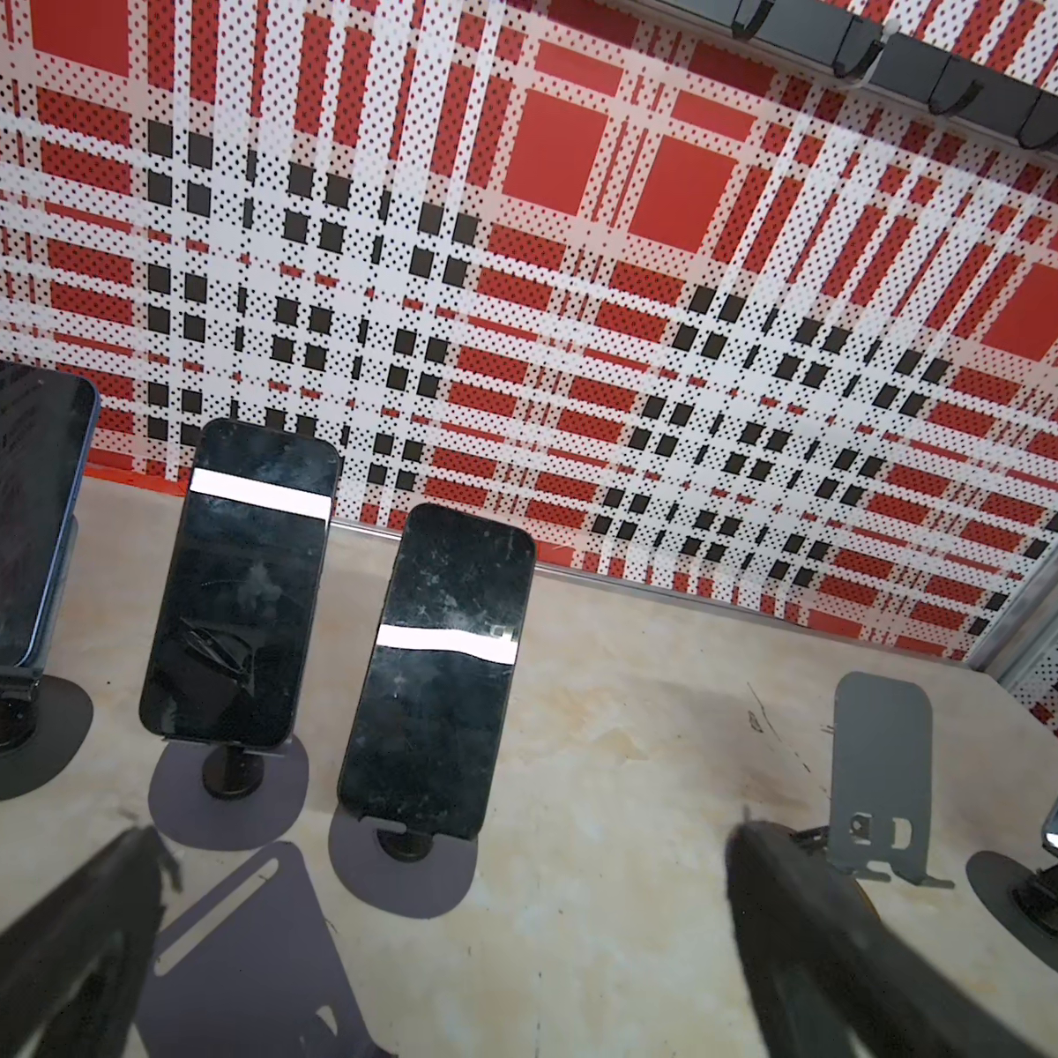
Quick check: width of the phone seen at (230, 644)?
Looks like 3 inches.
Can you tell me which is farther away, the purple-grey stand seen at (253, 997) or the grey stand seen at (206, 821)?
The grey stand is farther.
Give me the depth of the phone seen at (230, 644).
11 inches, roughly.
